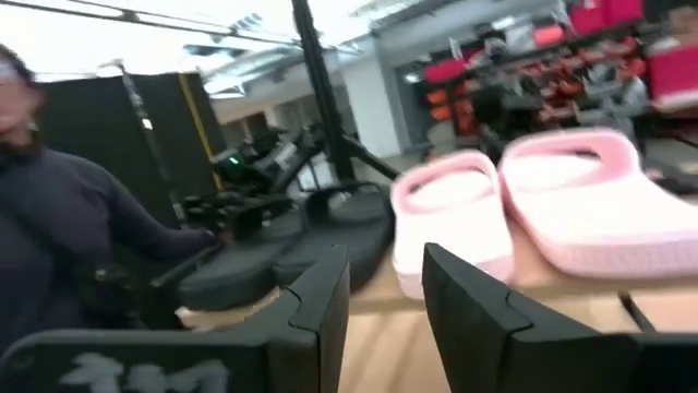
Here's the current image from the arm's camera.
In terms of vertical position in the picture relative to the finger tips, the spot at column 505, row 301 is further down.
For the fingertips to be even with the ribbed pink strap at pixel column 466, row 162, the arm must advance 221 mm.
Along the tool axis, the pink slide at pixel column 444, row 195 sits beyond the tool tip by 208 mm.
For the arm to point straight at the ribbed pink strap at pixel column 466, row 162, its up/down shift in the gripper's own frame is 27 mm down.
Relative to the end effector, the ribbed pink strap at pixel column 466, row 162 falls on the right.
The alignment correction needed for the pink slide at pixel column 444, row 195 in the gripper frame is 75 mm right and 55 mm down.
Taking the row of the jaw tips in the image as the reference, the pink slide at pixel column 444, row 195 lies above it.
